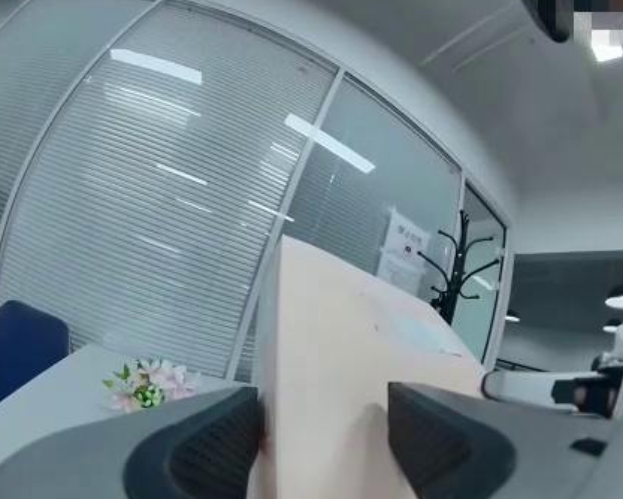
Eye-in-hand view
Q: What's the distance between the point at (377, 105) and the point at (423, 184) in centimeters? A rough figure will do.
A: 53 cm
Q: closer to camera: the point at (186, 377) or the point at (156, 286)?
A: the point at (186, 377)
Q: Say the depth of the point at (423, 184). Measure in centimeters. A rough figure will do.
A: 122 cm
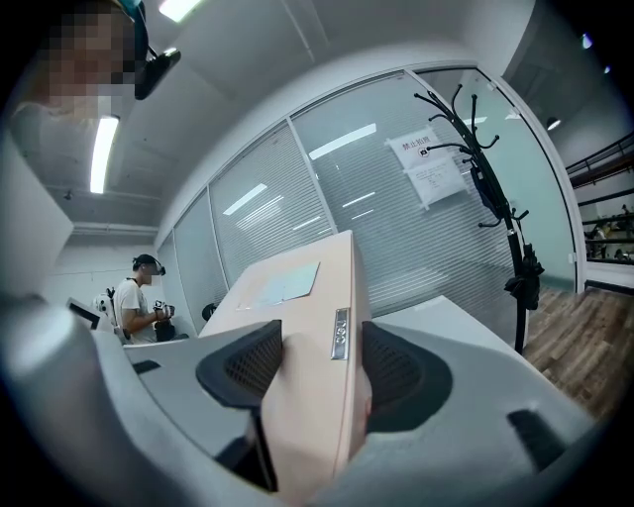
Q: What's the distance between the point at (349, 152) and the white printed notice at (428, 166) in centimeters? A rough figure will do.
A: 48 cm
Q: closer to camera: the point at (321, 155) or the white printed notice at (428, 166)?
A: the white printed notice at (428, 166)
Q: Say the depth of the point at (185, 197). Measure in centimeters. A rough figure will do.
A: 146 cm
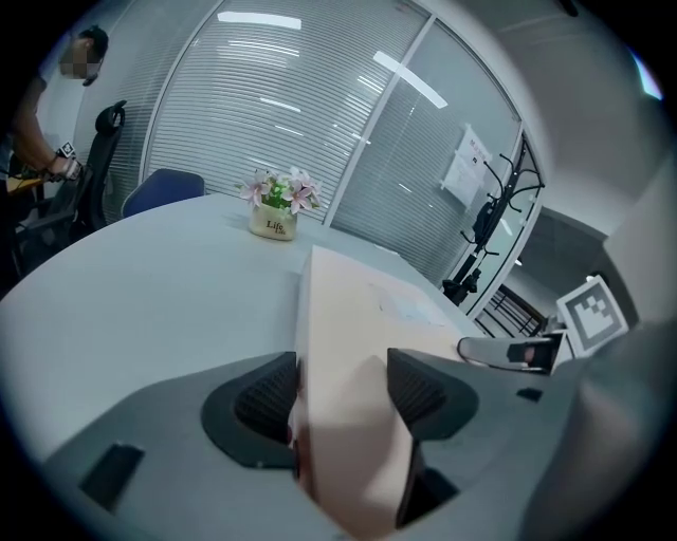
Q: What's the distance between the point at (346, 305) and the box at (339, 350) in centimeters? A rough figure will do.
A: 4 cm
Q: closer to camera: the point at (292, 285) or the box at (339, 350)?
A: the box at (339, 350)
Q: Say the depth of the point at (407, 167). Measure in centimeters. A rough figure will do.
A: 70 cm
